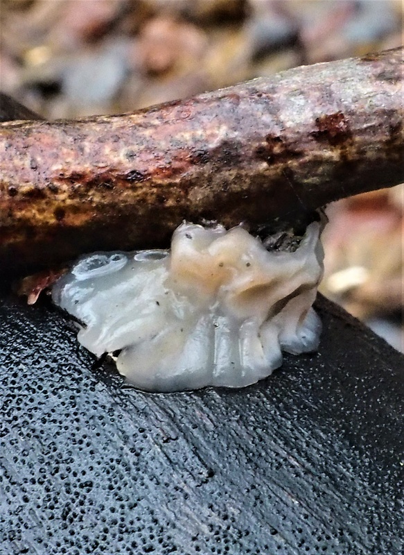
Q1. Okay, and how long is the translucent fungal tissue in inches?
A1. 0.9 inches.

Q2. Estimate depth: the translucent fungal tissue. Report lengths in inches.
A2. 3.4 inches.

